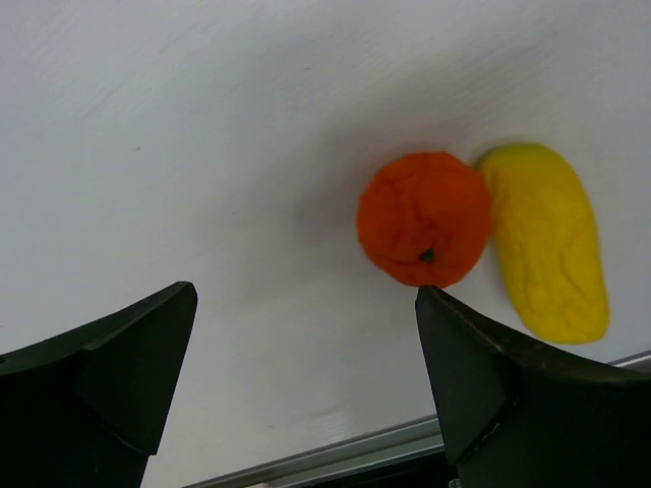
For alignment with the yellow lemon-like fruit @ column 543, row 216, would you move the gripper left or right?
Right
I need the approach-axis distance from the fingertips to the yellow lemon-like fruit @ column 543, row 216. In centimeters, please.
4.5 cm
